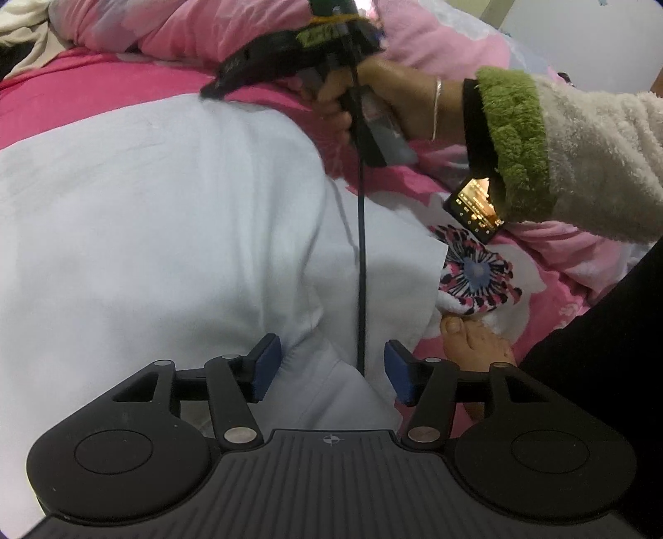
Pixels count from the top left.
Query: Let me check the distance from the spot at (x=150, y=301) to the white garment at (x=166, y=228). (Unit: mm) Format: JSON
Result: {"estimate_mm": 43}
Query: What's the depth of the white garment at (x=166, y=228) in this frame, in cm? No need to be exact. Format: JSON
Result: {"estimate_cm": 15}
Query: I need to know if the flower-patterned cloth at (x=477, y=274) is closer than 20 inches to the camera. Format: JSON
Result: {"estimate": true}
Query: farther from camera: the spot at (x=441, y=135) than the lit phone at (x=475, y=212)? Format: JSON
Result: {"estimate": false}
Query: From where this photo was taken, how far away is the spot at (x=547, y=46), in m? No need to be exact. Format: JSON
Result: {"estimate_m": 1.20}
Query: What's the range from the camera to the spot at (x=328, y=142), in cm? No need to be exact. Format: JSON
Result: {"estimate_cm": 30}
